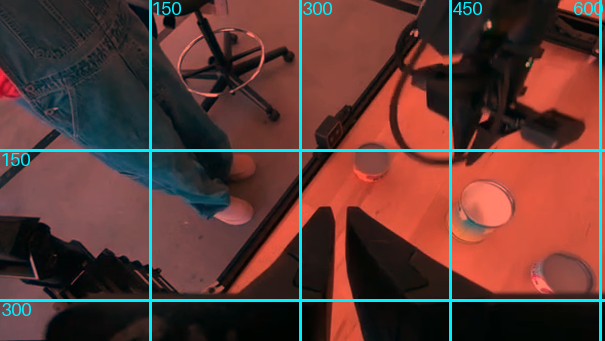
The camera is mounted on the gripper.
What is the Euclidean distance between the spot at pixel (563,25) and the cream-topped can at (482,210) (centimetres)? roughly 46.8 cm
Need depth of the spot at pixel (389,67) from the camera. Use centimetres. roughly 69.2 cm
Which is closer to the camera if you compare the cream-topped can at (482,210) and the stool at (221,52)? the cream-topped can
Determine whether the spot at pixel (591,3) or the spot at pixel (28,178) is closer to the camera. the spot at pixel (591,3)
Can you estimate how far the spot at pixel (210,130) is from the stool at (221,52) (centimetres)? roughly 58.9 cm
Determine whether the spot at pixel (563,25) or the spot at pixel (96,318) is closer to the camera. the spot at pixel (96,318)
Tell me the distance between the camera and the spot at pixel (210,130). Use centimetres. roughly 126.1 cm
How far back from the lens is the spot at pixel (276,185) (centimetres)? roughly 151.3 cm
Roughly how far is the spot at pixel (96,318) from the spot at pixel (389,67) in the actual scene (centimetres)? roughly 72.8 cm
